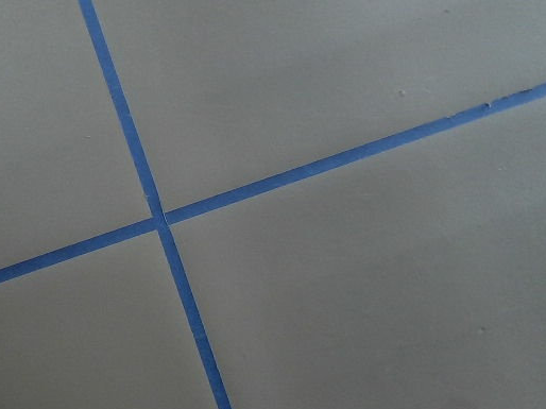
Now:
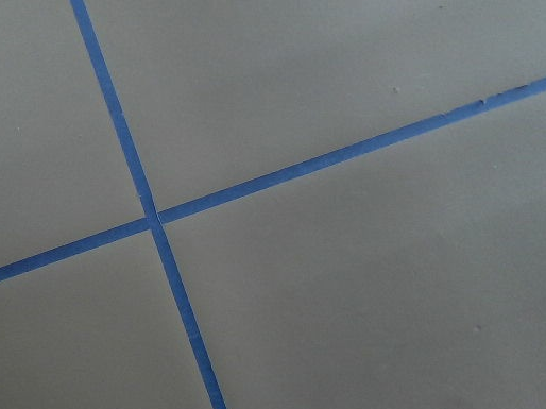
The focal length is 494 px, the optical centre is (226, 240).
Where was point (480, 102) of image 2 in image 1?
[486, 105]
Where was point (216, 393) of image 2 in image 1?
[221, 393]
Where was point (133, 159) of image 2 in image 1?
[140, 160]
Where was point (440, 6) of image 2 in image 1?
[446, 10]
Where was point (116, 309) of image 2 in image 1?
[122, 309]
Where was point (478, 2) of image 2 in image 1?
[484, 6]
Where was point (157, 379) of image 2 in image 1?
[163, 379]
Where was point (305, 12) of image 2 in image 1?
[312, 15]
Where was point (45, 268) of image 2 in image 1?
[52, 267]
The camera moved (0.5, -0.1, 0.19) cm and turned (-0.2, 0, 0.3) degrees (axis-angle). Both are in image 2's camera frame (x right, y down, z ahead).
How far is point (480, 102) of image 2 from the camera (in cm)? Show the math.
Same point in image 1: (486, 105)
Lens distortion: small
Without the rotation = (486, 105) rotated by (0.2, 0, -0.3) degrees = (486, 102)
Shift in x = 486 - 480 = 6 px, too small to triangulate
Depth ≈ 37.7 cm
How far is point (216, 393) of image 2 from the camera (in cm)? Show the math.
Same point in image 1: (221, 393)
Lens distortion: small
Without the rotation = (221, 393) rotated by (0.2, 0, -0.3) degrees = (222, 391)
Shift in x = 222 - 216 = 6 px, too small to triangulate
Depth ≈ 37.6 cm
